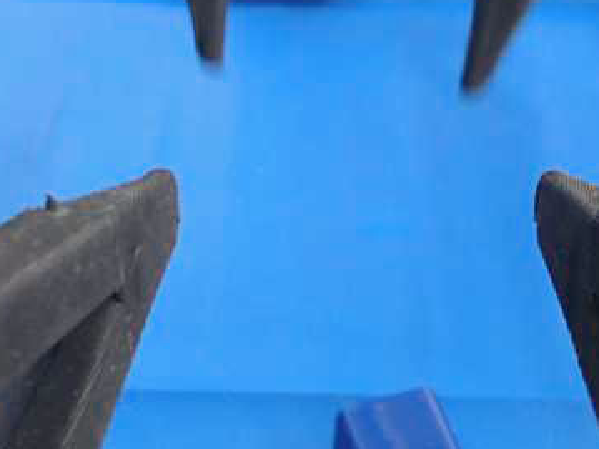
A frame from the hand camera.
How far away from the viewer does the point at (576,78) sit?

0.577 m

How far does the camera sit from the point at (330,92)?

0.561 m

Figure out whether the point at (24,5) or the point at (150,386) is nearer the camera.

the point at (150,386)

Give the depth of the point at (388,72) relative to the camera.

0.574 m

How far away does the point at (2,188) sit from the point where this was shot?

0.505 m

